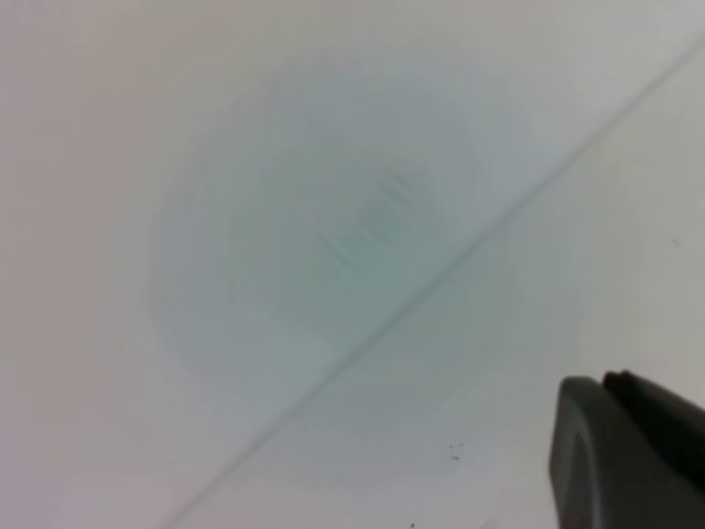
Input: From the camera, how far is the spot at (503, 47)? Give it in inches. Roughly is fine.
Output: Around 23 in
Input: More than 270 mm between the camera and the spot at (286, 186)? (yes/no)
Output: Yes
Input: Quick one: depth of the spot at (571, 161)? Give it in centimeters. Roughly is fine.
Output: Around 65 cm
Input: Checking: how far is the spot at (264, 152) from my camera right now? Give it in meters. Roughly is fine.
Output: Around 0.56 m
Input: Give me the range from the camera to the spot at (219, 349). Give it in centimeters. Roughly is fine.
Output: Around 60 cm
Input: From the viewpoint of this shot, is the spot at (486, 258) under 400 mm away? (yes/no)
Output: No
